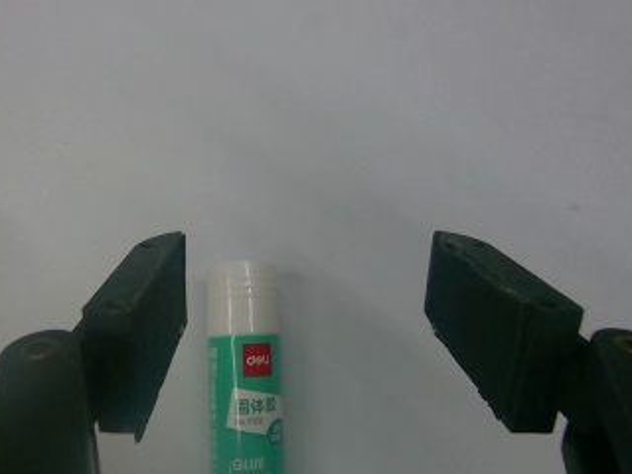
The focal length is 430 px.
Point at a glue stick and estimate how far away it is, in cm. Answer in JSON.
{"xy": [243, 320], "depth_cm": 14.0}
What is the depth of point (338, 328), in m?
0.166
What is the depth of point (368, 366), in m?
0.162
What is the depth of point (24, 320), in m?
0.165
